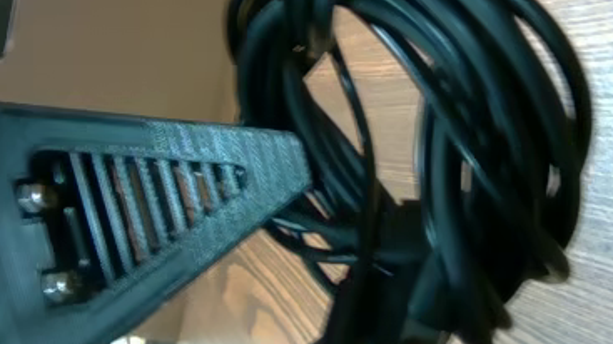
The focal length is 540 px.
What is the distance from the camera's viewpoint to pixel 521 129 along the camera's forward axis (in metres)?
0.08

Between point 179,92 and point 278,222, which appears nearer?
point 278,222

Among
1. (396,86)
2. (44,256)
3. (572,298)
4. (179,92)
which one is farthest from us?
(179,92)

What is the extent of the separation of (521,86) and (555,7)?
0.20 meters

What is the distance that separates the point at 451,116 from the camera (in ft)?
0.28

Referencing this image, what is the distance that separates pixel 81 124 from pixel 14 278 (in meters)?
0.04

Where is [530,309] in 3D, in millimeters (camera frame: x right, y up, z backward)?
(102, -63, -238)

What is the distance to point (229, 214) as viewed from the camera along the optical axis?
0.431 feet

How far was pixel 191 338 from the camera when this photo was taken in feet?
2.66

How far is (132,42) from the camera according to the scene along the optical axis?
2.640 ft

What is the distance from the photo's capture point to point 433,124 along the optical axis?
8.8 cm

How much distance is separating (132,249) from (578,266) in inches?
7.04

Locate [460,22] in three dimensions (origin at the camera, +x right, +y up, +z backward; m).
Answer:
(0.024, 0.023, -0.083)

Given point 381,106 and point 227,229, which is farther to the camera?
point 381,106

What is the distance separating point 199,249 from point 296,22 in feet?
0.19

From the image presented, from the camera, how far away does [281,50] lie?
4.69 inches

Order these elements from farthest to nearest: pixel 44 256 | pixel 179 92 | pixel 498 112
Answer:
1. pixel 179 92
2. pixel 44 256
3. pixel 498 112

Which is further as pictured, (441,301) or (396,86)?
(396,86)

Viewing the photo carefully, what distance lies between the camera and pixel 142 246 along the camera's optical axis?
0.13 meters

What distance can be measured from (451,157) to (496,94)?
0.01 meters

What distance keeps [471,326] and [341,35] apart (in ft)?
1.34

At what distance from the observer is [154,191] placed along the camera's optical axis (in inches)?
5.12

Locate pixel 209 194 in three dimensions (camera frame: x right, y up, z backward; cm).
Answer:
(-2.3, -0.5, -13.2)
